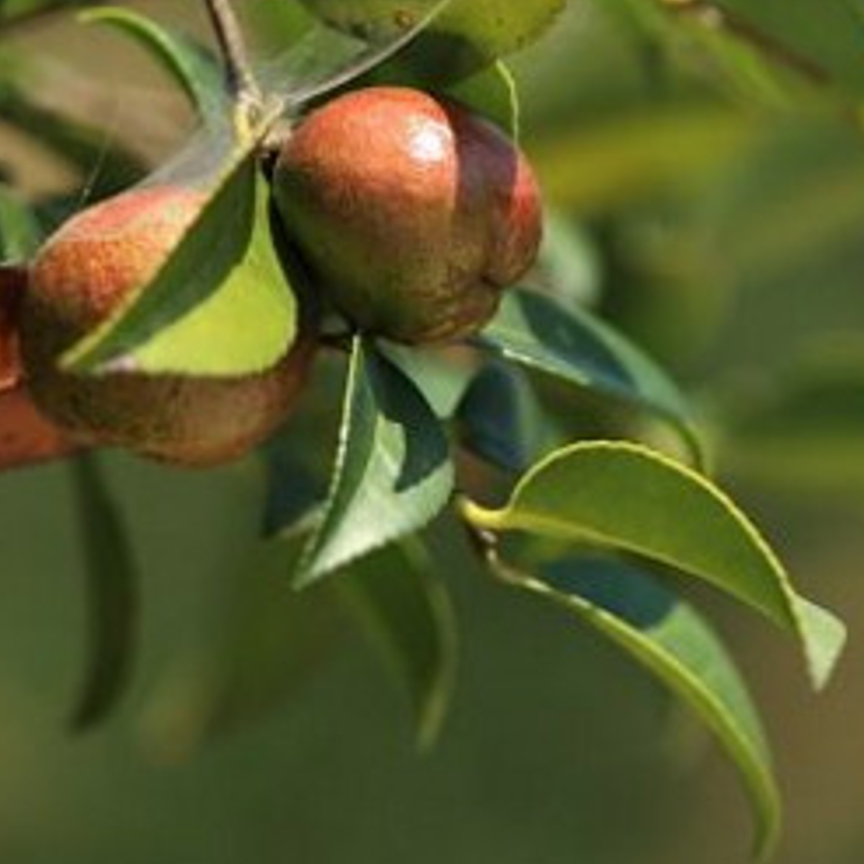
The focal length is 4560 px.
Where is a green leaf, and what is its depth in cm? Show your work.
Pixel: (662, 529)
Opposite edges: (533, 466), (841, 624)
Apparent span = √((841 − 533)² + (624 − 466)²) = 346 px
Actual span ≈ 3.8 cm
Distance = focal length × actual span ÷ apparent span = 4560 × 3.8 ÷ 346 = 50.1 cm
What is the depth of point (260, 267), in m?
0.477
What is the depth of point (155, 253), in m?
0.473
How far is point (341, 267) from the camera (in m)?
0.487
